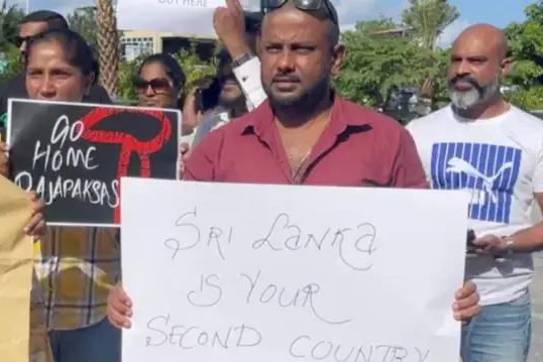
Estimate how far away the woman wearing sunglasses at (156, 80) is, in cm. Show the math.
Endpoints: (159, 53), (159, 107)
Physical size: about 28.1 cm
Apparent size = 107 - 53 = 54 px
Focal length: about 1050 px
Distance = focal length * physical size / apparent size = 1050 * 28.1 / 54 = 546.4 cm
